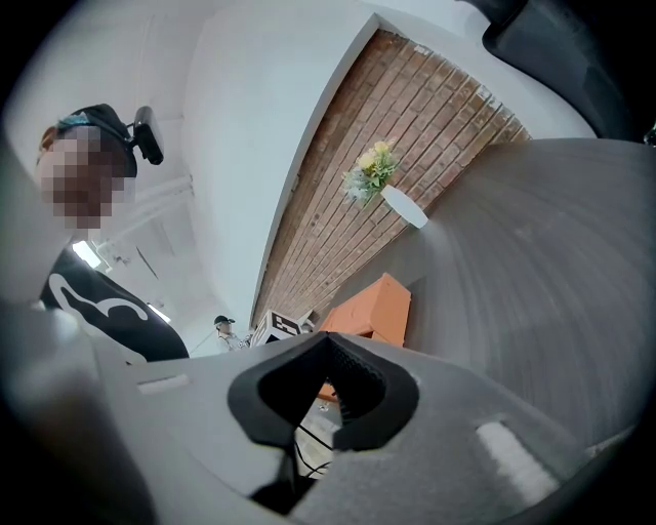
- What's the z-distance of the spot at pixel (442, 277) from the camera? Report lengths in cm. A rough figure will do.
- 27 cm
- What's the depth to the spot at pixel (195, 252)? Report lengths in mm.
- 2488 mm
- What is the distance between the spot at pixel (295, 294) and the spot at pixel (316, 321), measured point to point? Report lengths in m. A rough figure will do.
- 0.38 m
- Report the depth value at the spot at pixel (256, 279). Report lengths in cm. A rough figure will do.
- 164 cm
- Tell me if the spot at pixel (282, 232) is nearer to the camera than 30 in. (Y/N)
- N
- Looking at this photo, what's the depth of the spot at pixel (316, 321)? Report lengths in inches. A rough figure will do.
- 65 in
